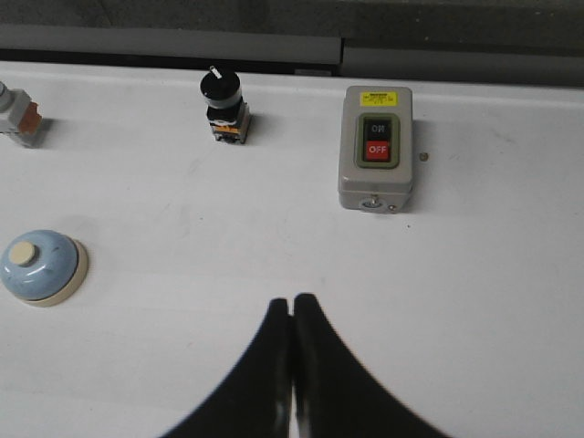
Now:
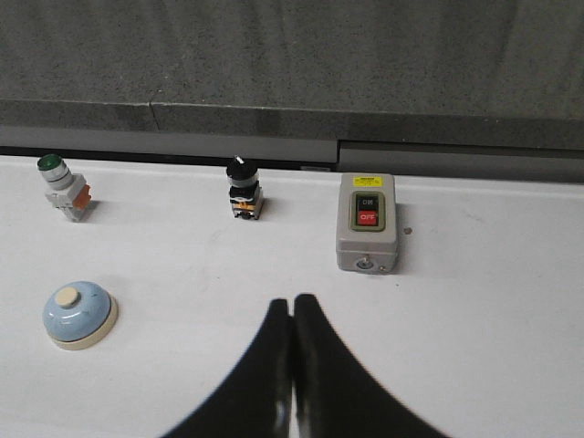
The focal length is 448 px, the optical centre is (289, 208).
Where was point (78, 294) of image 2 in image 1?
[36, 248]
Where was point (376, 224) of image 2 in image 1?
[388, 158]
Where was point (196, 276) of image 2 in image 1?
[175, 216]
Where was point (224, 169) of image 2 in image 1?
[199, 76]
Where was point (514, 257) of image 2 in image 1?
[548, 189]
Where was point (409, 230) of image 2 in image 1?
[425, 156]
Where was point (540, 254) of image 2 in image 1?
[579, 184]
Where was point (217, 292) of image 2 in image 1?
[200, 237]
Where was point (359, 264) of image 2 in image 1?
[365, 203]
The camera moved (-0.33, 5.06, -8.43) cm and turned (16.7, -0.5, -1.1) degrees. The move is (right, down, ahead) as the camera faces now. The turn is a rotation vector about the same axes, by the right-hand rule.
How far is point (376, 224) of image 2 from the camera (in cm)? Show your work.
Match in image 1: (388, 158)
Lens distortion: small
Without the rotation = (388, 158) rotated by (-16.7, 0.5, 1.1) degrees = (393, 292)
Disparity in y = 292 - 224 = 68 px
Pixels from centre = 292 - 208 = 84 px
Depth = (focal length × move down - pixels from centre × move ahead) / disparity = (448 × 5.06 - 84 × (-8.43)) / 68 = (2266.88 - (-708.12)) / 68 = 2975 / 68 = 43.8 cm
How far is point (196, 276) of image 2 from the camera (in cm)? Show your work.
Match in image 1: (175, 216)
Lens distortion: small
Without the rotation = (175, 216) rotated by (-16.7, 0.5, 1.1) degrees = (172, 349)
Disparity in y = 349 - 276 = 73 px
Pixels from centre = 349 - 208 = 141 px
Depth = (focal length × move down - pixels from centre × move ahead) / disparity = (448 × 5.06 - 141 × (-8.43)) / 73 = (2266.88 - (-1188.63)) / 73 = 3455.51 / 73 = 47.3 cm
